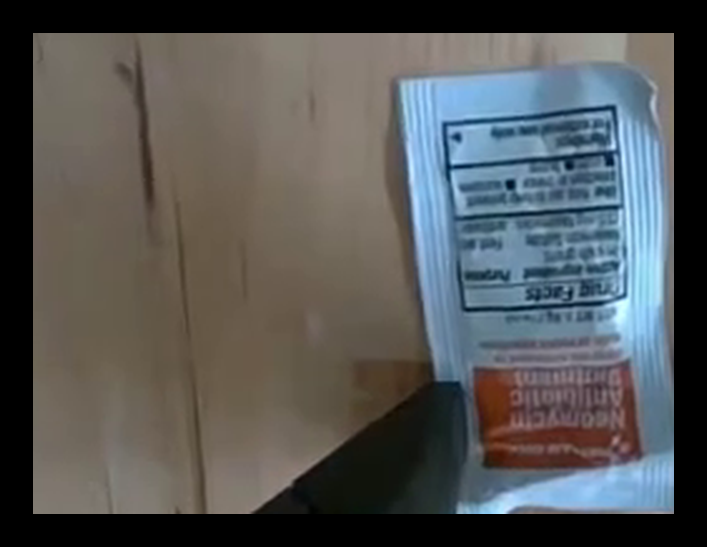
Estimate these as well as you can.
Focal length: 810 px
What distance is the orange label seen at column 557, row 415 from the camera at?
10 cm
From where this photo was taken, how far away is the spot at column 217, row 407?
11 cm
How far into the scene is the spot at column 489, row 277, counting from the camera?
10 cm
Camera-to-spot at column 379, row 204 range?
10 cm
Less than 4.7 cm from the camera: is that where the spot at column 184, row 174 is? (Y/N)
N
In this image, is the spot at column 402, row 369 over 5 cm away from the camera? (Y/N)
Y
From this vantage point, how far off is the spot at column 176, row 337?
10 cm
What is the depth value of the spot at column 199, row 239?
10 cm
